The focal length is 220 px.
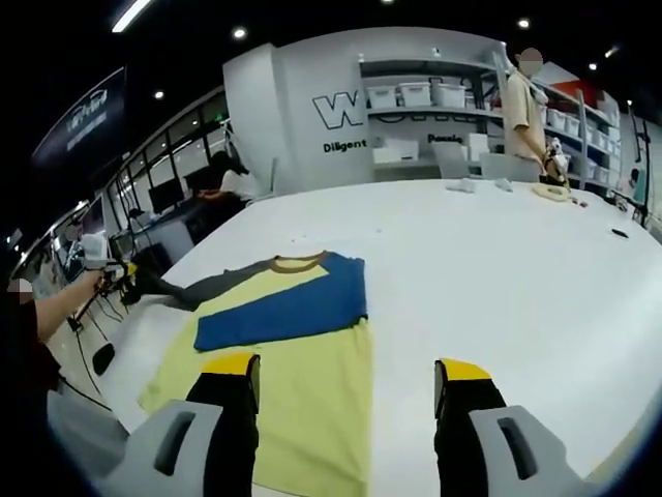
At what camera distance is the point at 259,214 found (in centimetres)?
90.4

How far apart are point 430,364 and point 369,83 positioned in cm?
284.2

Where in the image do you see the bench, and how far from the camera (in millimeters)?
(497, 280), 316 millimeters

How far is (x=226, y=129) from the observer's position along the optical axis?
2016 millimetres

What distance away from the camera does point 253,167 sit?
2.337 metres

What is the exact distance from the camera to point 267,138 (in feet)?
7.112

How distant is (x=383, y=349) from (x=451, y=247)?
0.288 metres

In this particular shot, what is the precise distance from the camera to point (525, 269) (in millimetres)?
316

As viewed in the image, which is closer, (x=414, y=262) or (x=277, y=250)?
(x=414, y=262)

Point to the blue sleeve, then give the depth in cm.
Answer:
[286, 311], 34.1 cm

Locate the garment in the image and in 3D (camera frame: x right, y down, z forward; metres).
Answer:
(300, 383), at (-0.051, 0.149, 0.228)

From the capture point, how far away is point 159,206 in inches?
78.03

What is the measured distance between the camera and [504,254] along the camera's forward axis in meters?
0.374

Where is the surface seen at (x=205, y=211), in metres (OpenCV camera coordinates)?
(-1.455, -0.501, 1.944)

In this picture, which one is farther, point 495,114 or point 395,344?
point 495,114

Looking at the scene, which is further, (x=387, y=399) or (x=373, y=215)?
(x=373, y=215)

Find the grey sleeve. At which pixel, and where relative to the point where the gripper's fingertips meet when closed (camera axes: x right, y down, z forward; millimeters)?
(202, 287), offset (-354, 13, 322)

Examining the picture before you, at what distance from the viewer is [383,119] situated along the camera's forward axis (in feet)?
7.236

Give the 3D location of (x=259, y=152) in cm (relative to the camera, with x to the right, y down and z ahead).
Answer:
(-100.1, -126.8, 225.0)

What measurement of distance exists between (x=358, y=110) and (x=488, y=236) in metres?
2.458

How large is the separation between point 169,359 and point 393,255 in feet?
1.586
